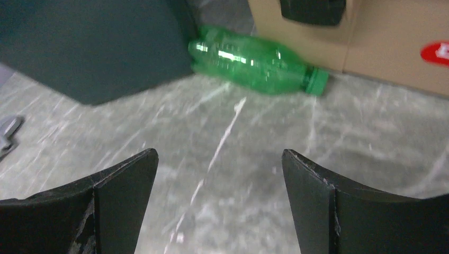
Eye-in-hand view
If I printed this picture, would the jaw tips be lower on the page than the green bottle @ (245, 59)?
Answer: Yes.
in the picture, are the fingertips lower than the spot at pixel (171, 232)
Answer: No.
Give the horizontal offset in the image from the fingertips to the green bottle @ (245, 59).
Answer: 2.4 centimetres to the right.
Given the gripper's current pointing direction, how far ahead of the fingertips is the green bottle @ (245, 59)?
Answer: 14.3 centimetres.
